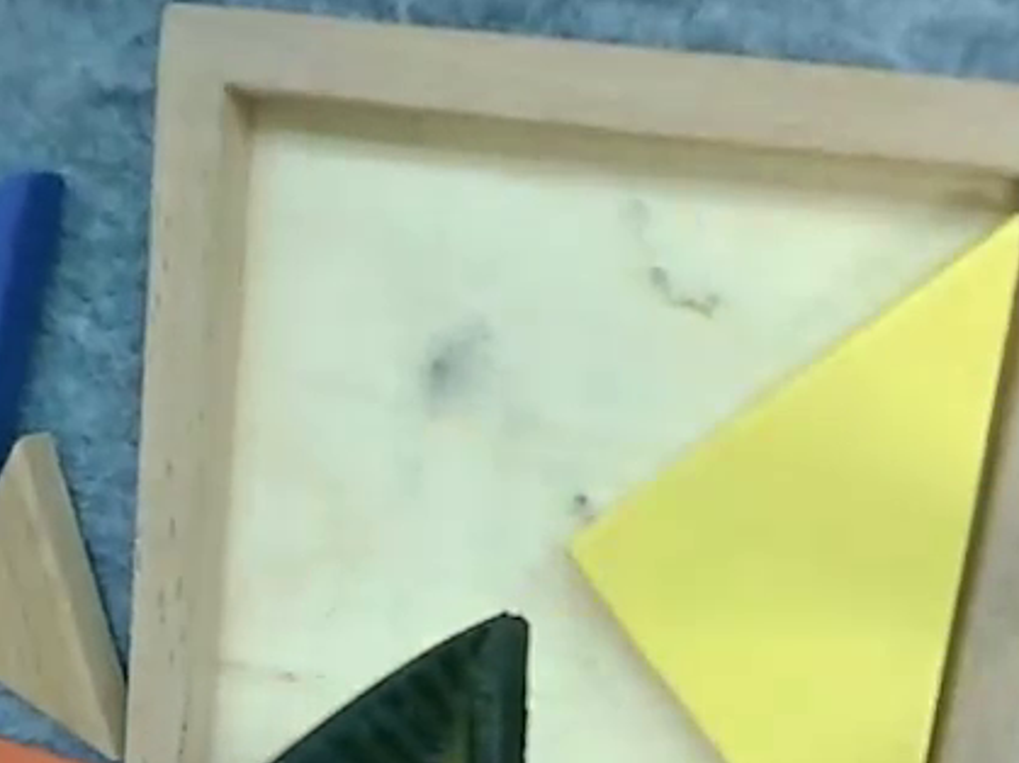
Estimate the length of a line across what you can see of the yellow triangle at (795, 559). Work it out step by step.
Actual span ≈ 4.6 cm
Edges: (591, 521), (959, 591)
Apparent span = sqrt((959 - 591)^2 + (591 - 521)^2) = 375 px
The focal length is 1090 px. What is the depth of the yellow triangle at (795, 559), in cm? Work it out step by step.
Depth = focal length * actual span / apparent span = 1090 * 4.6 / 375 = 13.4 cm
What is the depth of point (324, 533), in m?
0.154
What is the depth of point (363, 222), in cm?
14.6
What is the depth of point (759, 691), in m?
0.139
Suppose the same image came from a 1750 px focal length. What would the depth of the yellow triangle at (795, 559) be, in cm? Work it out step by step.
Depth = focal length * actual span / apparent span = 1750 * 4.6 / 375 = 21.5 cm
